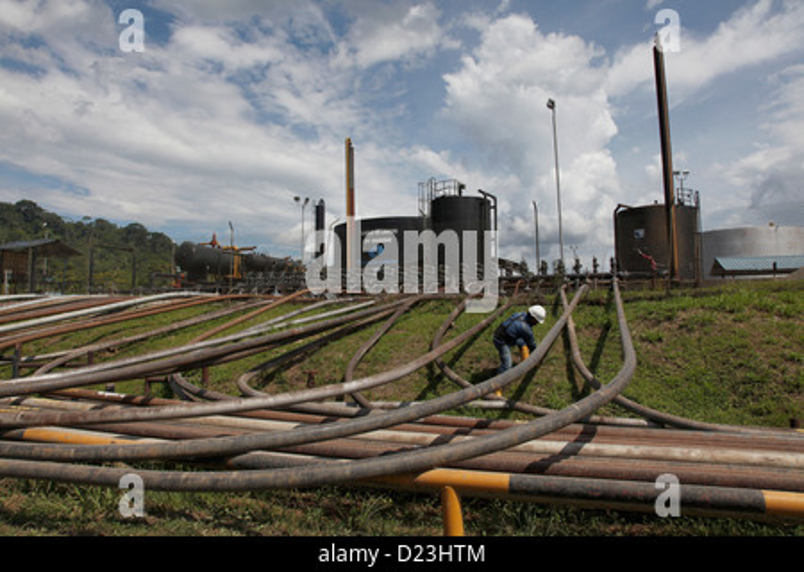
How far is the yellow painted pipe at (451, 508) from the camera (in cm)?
254.3
